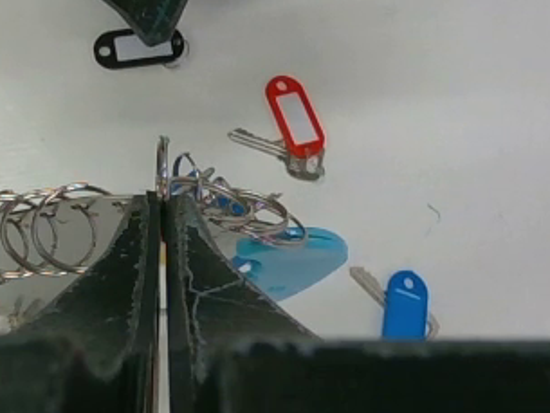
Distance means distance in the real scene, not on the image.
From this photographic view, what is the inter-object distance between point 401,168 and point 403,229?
0.034 metres

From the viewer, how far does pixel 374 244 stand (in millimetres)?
378

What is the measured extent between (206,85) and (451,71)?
153 millimetres

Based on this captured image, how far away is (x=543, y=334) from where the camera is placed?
396 mm

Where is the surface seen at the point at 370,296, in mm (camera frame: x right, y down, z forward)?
(46, 44, 369)

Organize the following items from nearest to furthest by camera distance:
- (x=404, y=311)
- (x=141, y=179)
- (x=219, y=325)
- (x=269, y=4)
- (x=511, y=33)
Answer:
(x=219, y=325) → (x=141, y=179) → (x=404, y=311) → (x=269, y=4) → (x=511, y=33)

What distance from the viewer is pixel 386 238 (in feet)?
1.250

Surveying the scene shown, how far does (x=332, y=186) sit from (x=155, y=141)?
9.6 centimetres

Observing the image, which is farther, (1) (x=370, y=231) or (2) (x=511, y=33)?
(2) (x=511, y=33)

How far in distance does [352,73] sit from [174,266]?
0.317 metres

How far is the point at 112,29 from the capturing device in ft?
1.183

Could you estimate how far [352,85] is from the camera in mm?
402

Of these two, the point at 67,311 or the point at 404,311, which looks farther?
the point at 404,311

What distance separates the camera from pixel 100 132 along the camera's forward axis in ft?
1.124

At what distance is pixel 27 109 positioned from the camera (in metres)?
0.333

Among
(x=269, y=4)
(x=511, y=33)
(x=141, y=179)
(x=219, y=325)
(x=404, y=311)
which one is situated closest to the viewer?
(x=219, y=325)

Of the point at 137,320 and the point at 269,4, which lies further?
the point at 269,4

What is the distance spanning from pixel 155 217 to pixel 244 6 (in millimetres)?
288

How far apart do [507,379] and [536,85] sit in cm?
44.4

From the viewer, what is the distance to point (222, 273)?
4.01 inches

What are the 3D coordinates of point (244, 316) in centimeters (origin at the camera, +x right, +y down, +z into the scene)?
(-0.4, 1.3, 8.6)

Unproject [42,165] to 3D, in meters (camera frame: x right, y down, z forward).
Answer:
(-0.112, -0.019, 0.328)

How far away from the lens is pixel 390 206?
38.7cm
